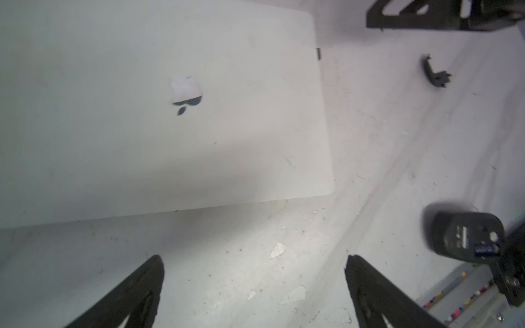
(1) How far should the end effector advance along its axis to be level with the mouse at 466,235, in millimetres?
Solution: About 98 mm
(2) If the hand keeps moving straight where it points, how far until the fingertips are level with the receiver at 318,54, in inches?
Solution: About 8.2 in
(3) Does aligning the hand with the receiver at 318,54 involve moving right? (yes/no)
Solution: Yes
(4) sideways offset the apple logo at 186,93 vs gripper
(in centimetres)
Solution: Left 7.1 cm
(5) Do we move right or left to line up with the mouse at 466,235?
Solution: Right
